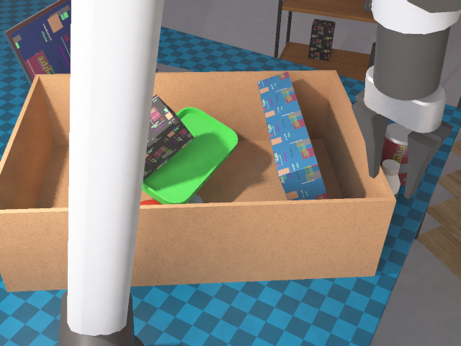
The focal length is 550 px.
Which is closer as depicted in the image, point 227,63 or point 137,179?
point 137,179

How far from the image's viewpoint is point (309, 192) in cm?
88.1

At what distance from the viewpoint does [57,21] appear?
127.5 cm

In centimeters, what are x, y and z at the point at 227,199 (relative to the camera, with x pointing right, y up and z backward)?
(-0.6, -5.1, -105.4)

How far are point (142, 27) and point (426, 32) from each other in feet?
0.733

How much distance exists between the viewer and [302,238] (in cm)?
84.7

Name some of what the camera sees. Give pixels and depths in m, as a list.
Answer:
- box (290, 140): 0.909 m

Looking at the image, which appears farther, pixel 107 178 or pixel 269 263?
pixel 269 263

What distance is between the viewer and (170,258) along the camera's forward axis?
2.796ft

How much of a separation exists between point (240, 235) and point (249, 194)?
0.242 meters

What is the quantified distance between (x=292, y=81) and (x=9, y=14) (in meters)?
1.053

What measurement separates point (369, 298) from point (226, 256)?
241mm

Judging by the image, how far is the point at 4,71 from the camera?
1427mm

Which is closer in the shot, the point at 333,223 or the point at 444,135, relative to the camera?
the point at 444,135

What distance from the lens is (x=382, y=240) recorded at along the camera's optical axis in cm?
86.3

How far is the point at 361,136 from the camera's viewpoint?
0.943 metres

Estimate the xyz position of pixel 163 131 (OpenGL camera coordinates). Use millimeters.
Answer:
(-106, 66, -869)

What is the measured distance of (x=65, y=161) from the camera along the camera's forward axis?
113.3 centimetres
